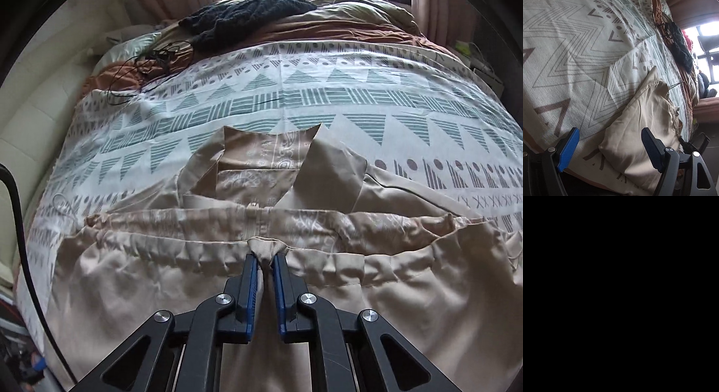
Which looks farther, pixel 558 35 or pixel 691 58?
pixel 691 58

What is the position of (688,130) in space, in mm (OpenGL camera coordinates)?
(816, -370, -974)

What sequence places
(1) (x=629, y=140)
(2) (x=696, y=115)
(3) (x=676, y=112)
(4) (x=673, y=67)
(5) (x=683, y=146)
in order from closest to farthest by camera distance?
1. (1) (x=629, y=140)
2. (5) (x=683, y=146)
3. (3) (x=676, y=112)
4. (4) (x=673, y=67)
5. (2) (x=696, y=115)

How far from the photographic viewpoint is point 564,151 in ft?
0.210

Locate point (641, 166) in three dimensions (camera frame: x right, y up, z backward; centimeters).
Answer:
(4.1, -12.4, -15.6)

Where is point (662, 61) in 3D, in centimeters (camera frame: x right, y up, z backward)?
(22.7, 19.4, -49.4)

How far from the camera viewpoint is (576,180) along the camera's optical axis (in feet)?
0.306

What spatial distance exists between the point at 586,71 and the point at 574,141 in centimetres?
9.1

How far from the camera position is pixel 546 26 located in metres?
0.088

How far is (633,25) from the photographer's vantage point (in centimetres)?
31.3

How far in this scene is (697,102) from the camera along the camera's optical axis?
1185mm

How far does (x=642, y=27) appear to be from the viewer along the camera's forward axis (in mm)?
380

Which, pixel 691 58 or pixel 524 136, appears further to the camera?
pixel 691 58

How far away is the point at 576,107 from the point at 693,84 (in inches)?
54.14

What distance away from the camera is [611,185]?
12.7 cm

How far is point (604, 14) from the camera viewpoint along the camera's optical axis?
0.193 m

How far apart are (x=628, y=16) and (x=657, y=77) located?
268 mm

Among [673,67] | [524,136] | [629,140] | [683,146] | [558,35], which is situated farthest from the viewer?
[673,67]

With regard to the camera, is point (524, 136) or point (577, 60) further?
point (577, 60)

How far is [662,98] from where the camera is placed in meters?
0.277

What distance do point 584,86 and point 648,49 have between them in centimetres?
30.9

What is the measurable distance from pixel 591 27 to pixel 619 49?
7.4cm

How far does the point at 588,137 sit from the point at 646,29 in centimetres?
52.7
